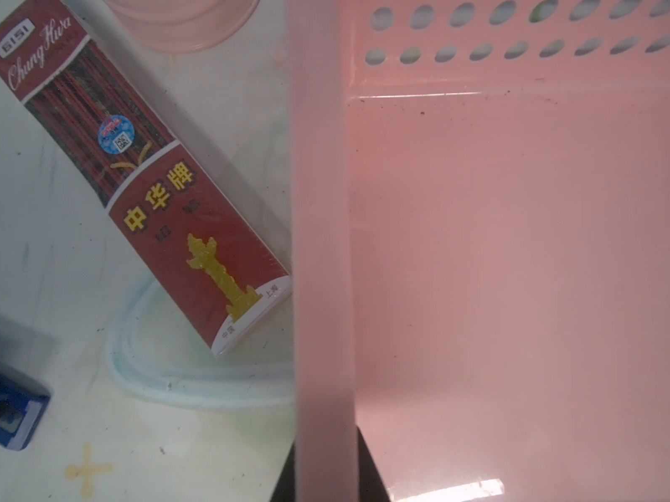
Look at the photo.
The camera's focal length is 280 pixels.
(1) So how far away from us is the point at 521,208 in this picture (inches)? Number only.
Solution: 5.2
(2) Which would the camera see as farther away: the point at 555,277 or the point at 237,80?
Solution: point at 237,80
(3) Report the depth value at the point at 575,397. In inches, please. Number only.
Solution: 4.8
